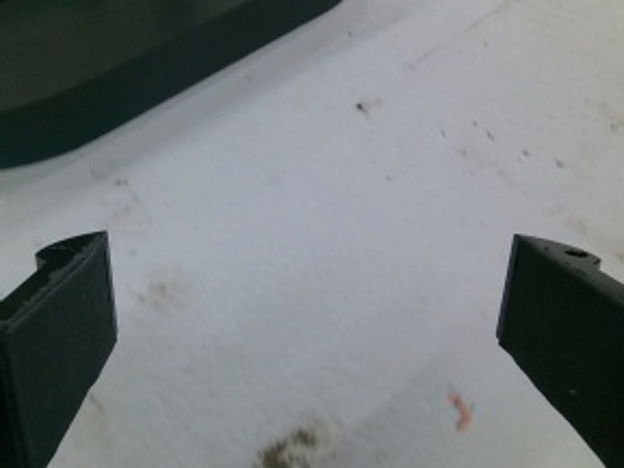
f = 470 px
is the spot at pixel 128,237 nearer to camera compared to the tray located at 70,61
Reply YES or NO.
YES.

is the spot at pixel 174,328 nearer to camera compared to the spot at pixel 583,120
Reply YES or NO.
YES.

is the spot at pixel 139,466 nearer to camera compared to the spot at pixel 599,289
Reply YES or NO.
NO.

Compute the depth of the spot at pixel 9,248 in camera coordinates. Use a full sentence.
The depth of the spot at pixel 9,248 is 169 mm.

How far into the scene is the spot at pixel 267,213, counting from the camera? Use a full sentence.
In this image, the depth of the spot at pixel 267,213 is roughly 187 mm.

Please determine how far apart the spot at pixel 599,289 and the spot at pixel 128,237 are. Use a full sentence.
The Euclidean distance from the spot at pixel 599,289 to the spot at pixel 128,237 measures 151 mm.

